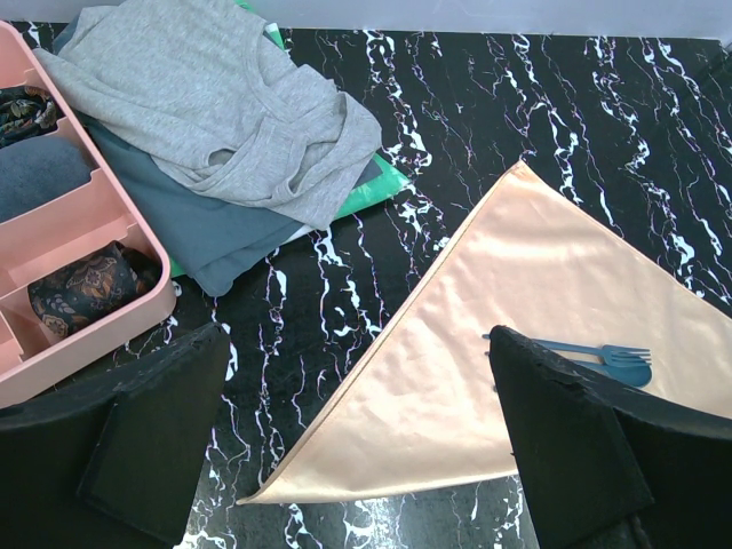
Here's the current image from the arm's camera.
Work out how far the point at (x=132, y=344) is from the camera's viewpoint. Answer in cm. 39.2 cm
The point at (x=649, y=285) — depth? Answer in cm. 51.9 cm
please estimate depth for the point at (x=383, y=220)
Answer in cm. 48.6 cm
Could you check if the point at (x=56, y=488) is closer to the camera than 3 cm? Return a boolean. false
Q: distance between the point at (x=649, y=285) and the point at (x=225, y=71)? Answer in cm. 52.7 cm
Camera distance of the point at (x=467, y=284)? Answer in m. 0.475 m
